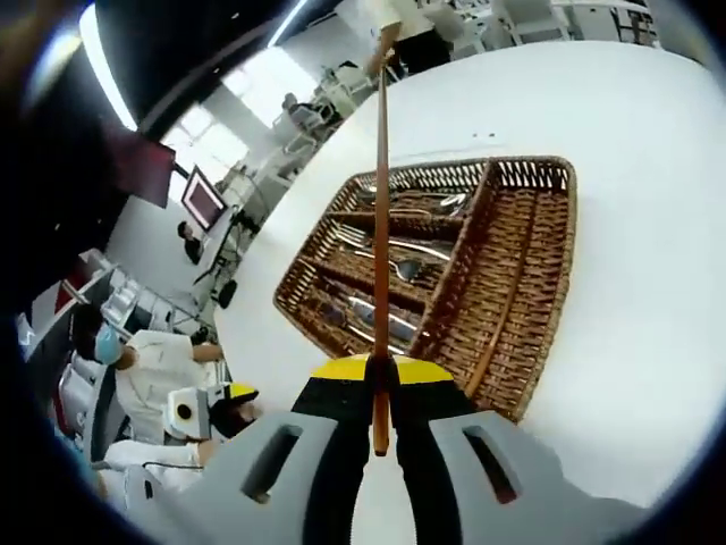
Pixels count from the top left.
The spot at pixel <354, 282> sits 28 centimetres from the camera.
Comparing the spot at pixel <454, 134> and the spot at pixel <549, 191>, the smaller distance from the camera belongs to the spot at pixel <549, 191>.
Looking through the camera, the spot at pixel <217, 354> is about 82 centimetres away.
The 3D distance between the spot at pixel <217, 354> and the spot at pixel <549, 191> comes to 119 centimetres.
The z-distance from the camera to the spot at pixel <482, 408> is 14 centimetres.
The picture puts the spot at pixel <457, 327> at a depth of 20 centimetres.
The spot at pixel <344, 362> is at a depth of 10 centimetres.
